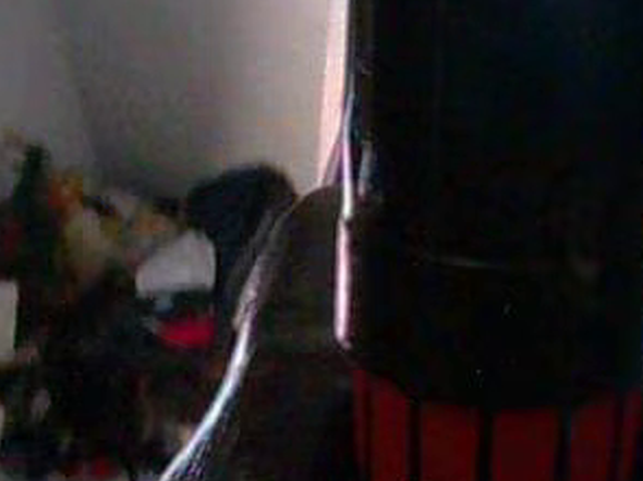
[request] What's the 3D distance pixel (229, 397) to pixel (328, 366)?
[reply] 0.007 metres.
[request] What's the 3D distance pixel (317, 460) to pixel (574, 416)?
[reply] 0.017 metres.
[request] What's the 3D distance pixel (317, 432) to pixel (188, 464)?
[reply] 0.009 metres.
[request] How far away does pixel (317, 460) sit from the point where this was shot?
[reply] 0.059 metres.
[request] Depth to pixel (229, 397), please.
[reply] 0.065 metres.
